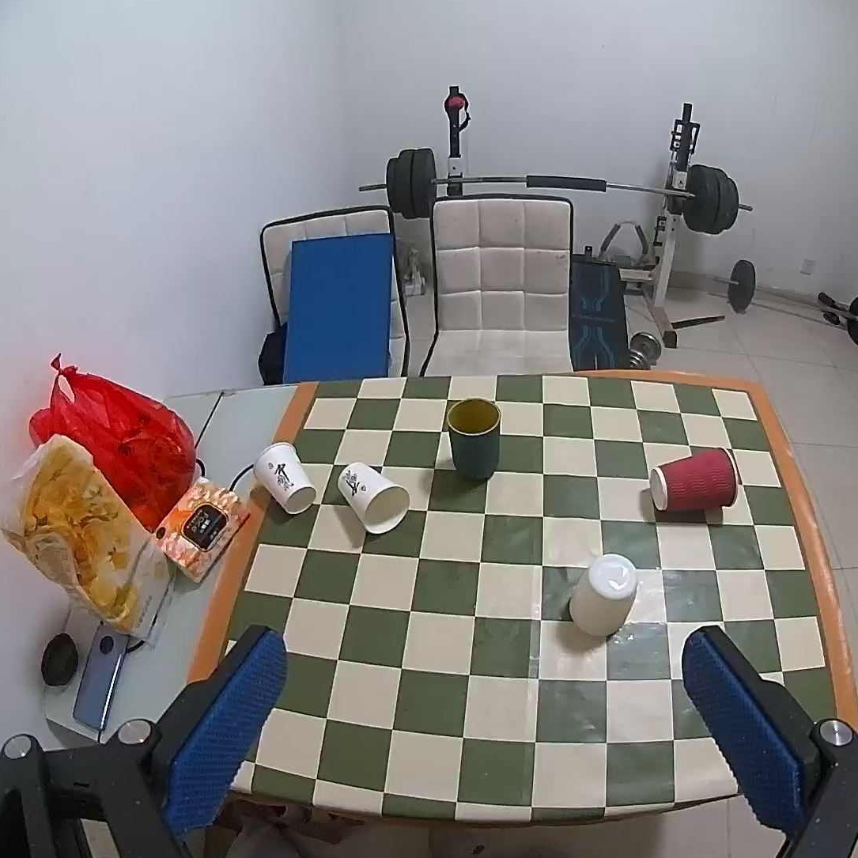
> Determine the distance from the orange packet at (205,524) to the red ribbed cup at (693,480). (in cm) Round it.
69
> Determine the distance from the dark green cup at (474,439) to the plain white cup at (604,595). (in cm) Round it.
26
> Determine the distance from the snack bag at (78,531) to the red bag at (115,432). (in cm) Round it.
22
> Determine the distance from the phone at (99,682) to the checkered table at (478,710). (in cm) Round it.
55
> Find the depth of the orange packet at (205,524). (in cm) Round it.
61
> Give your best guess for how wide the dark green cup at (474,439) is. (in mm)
67
